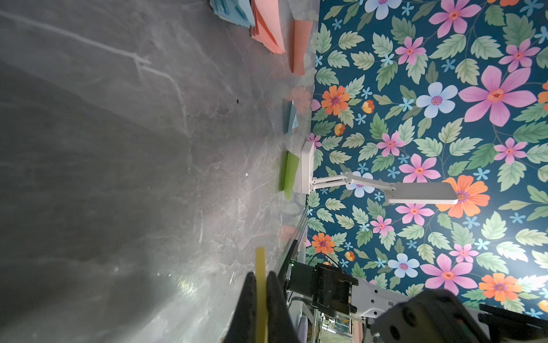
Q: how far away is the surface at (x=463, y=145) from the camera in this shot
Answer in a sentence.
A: The photo places the surface at (x=463, y=145) at a depth of 21.4 in.
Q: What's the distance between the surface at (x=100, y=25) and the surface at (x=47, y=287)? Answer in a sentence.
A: The surface at (x=100, y=25) and the surface at (x=47, y=287) sit about 4.1 in from each other.
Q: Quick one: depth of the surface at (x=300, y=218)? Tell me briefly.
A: The scene depth at the surface at (x=300, y=218) is 24.0 in.
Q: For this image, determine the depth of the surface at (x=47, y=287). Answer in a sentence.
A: The surface at (x=47, y=287) appears at a camera distance of 3.0 in.
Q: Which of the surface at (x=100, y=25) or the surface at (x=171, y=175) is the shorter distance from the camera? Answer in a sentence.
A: Of the surface at (x=171, y=175) and the surface at (x=100, y=25), the one nearer the lens is the surface at (x=100, y=25).
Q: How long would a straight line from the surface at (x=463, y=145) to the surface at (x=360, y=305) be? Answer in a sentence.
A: The vector from the surface at (x=463, y=145) to the surface at (x=360, y=305) has a length of 20.7 in.
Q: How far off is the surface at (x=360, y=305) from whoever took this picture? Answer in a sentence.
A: Seen from the camera, the surface at (x=360, y=305) lies at a depth of 14.1 in.
